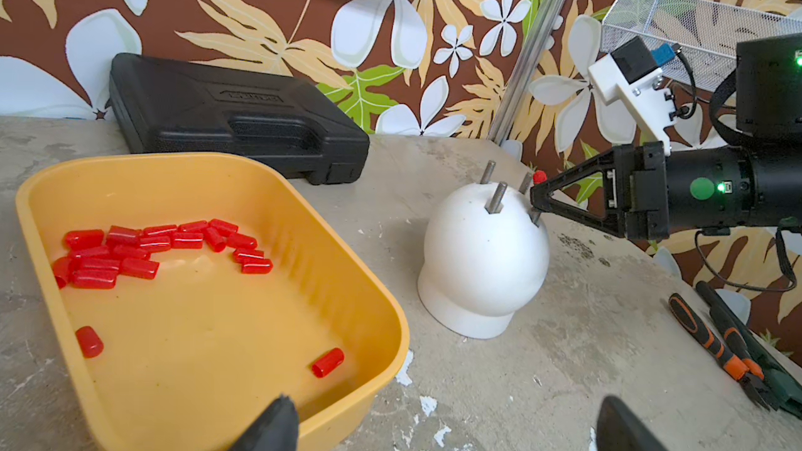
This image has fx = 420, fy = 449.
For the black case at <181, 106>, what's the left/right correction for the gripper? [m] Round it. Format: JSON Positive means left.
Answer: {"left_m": 0.26}
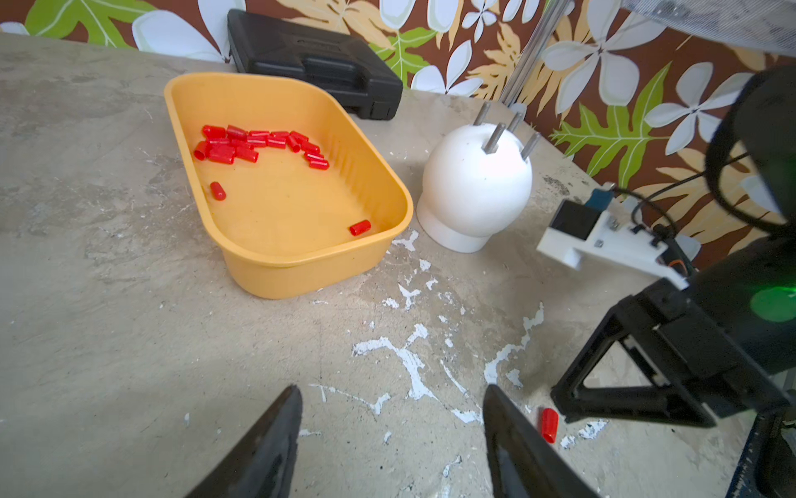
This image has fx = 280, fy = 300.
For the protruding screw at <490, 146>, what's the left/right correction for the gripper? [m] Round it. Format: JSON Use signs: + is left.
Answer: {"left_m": -0.09}
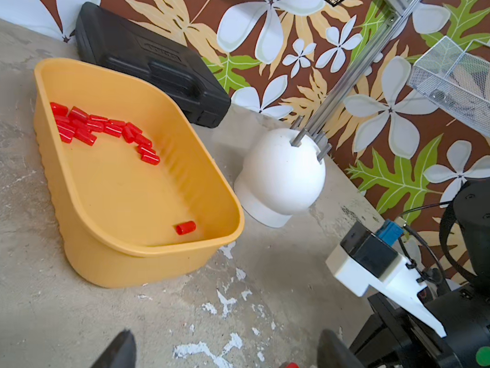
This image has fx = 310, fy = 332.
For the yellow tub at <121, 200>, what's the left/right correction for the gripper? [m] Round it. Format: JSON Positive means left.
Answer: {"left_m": 0.11}
